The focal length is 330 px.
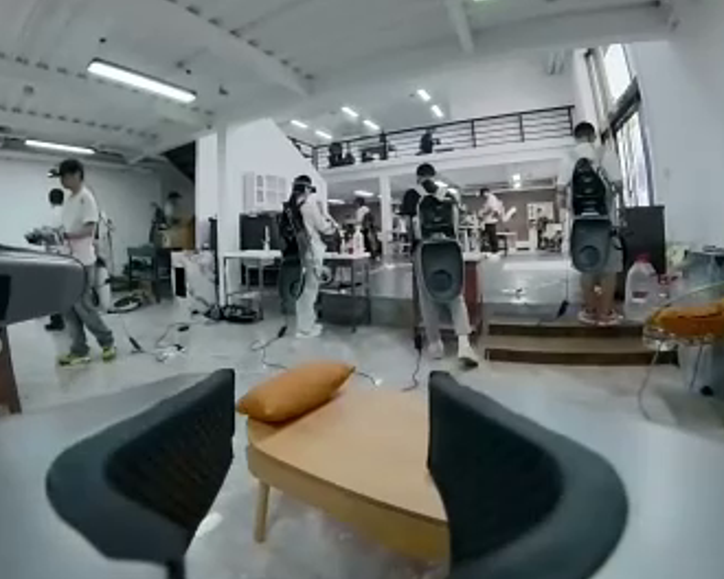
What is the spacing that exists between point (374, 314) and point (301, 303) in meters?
0.798

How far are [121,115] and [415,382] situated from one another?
4.400 m

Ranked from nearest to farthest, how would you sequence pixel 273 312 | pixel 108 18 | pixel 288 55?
pixel 108 18
pixel 288 55
pixel 273 312

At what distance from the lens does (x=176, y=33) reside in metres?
1.709

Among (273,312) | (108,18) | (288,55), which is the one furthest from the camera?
(273,312)

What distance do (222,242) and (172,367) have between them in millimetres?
2107

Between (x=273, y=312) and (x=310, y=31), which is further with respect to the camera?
(x=273, y=312)

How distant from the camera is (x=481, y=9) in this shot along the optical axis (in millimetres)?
1880

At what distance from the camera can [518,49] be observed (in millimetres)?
2109

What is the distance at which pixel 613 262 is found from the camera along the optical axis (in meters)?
2.090

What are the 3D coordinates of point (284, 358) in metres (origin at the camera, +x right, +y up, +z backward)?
(-0.579, -0.534, -2.512)

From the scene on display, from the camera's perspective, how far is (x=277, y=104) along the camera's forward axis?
3185 millimetres

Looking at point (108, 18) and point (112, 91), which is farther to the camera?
point (112, 91)

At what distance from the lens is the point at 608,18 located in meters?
1.723

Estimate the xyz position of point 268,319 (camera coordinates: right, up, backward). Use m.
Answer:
(-0.982, -0.335, -3.504)

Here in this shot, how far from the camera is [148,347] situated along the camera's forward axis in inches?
99.32

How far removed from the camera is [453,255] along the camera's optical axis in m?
2.206

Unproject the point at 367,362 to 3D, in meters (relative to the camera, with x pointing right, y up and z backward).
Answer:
(0.041, -0.531, -2.437)

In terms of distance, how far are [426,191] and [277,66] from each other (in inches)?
73.31

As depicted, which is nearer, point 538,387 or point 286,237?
point 538,387

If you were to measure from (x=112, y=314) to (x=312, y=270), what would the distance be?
2573mm

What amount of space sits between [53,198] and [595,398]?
4.750 m

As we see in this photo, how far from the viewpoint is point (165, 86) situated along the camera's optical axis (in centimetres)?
220.9
